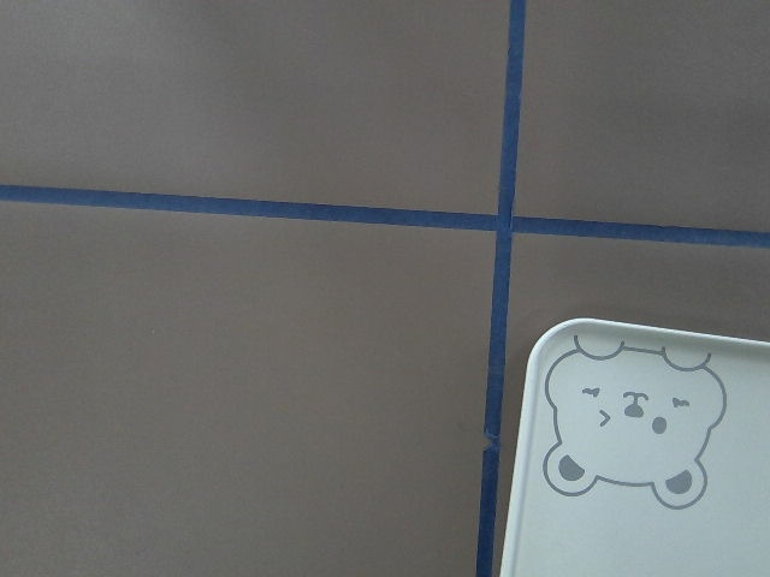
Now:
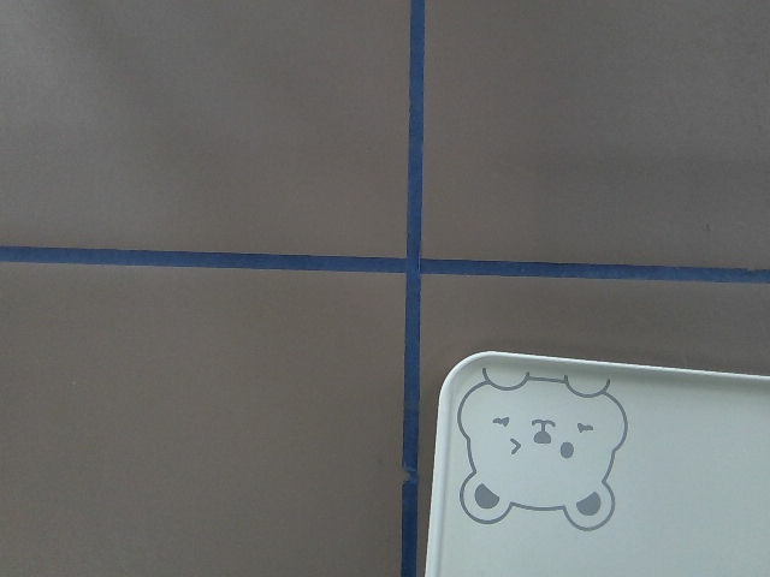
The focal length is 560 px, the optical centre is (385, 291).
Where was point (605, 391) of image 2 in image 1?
[705, 365]
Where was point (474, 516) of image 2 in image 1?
[557, 487]
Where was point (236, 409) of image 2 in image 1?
[315, 365]
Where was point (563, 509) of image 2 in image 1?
[651, 485]
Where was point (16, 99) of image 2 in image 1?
[94, 34]
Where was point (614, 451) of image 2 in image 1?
[709, 429]
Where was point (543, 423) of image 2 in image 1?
[635, 396]
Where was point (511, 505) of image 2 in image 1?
[597, 478]
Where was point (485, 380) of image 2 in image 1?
[576, 348]
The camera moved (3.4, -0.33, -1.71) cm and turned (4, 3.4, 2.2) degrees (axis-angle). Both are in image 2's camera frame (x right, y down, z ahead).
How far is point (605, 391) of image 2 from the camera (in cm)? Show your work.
Match in image 1: (705, 365)
Lens distortion: small
With the camera's turn undone = (705, 365) rotated by (-4, -3.4, -2.2) degrees = (669, 391)
Parallax in x = 669 − 605 = 64 px
Pixels from centre = 669 − 385 = 284 px
Depth = (focal length × move right − pixels from centre × move ahead) ÷ parallax = (560 × 3.4 − 284 × (-1.71)) ÷ 64 = (1904 − (-485.64)) ÷ 64 = 2389.64 ÷ 64 = 37.3 cm
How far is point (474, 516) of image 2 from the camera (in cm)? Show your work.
Match in image 1: (557, 487)
Lens distortion: small
With the camera's turn undone = (557, 487) rotated by (-4, -3.4, -2.2) degrees = (533, 522)
Parallax in x = 533 − 474 = 59 px
Pixels from centre = 533 − 385 = 148 px
Depth = (focal length × move right − pixels from centre × move ahead) ÷ parallax = (560 × 3.4 − 148 × (-1.71)) ÷ 59 = (1904 − (-253.08)) ÷ 59 = 2157.08 ÷ 59 = 36.6 cm
